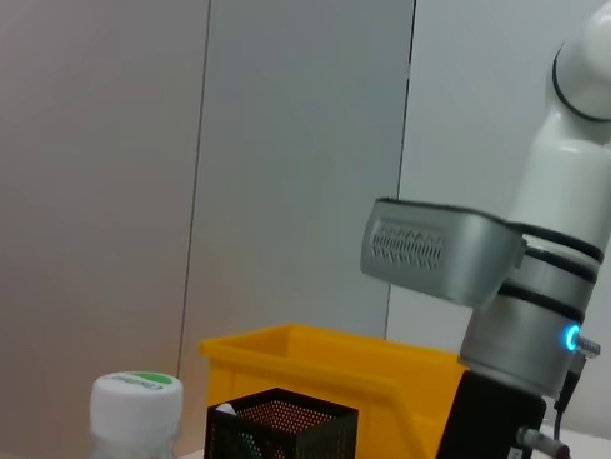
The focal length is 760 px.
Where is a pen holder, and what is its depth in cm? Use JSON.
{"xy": [276, 450], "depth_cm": 45.9}
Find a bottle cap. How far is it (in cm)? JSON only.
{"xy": [138, 402], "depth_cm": 27.0}
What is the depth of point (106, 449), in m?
0.272
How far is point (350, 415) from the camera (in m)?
0.501
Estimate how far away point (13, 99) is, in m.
0.523
